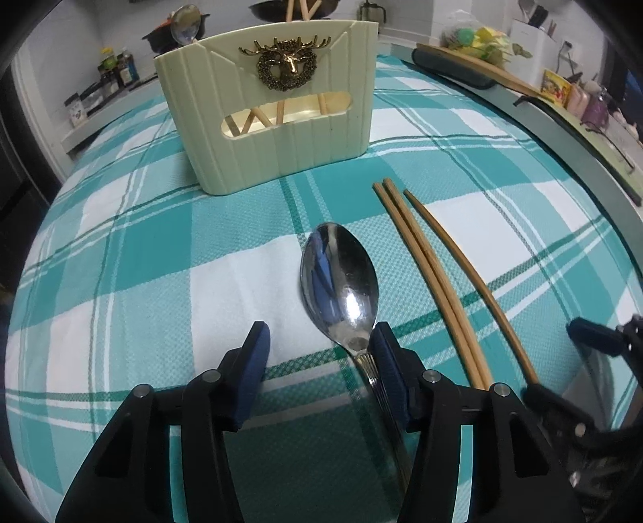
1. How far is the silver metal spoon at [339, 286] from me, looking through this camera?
~4.5 inches
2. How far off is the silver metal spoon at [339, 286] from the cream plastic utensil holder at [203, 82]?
~5.7 inches
